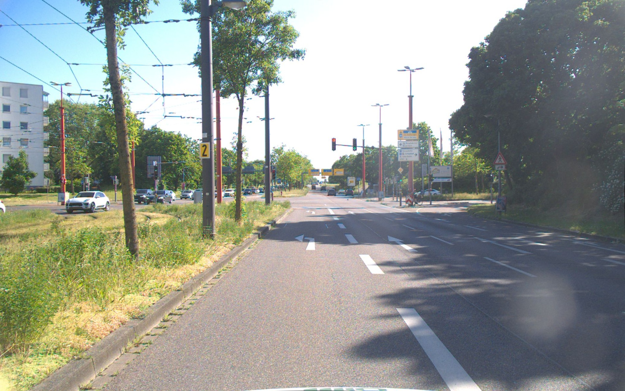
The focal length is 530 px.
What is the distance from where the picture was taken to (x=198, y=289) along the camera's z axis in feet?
25.9

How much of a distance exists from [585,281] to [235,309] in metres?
6.45

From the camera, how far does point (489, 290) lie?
843 centimetres

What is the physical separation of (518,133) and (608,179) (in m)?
4.99

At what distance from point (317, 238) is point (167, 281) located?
1002cm

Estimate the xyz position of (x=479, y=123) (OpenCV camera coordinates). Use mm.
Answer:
(11797, -4765, 38388)

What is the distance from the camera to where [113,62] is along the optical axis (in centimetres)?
770

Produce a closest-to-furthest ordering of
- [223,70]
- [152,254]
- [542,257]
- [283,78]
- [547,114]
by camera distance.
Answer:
[152,254] < [542,257] < [223,70] < [283,78] < [547,114]

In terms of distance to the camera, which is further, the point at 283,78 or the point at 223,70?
the point at 283,78

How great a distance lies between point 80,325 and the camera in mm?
4982

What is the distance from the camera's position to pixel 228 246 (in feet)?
41.7

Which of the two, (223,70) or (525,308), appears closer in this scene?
(525,308)

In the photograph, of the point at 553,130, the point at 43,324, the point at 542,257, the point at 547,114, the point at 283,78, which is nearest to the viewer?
the point at 43,324

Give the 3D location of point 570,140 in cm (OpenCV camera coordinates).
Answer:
(1464, -287, 3041)

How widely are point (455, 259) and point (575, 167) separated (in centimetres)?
2732

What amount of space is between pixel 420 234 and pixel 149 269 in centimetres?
1280

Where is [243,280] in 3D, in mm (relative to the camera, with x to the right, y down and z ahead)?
(-1255, 1434, 8972)

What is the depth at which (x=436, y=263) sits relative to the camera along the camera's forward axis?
453 inches

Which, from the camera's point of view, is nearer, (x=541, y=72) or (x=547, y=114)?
(x=541, y=72)

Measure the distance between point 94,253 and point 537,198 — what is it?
100 ft

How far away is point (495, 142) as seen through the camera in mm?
33654

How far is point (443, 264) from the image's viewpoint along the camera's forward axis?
37.8ft

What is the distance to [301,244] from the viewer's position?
49.8ft
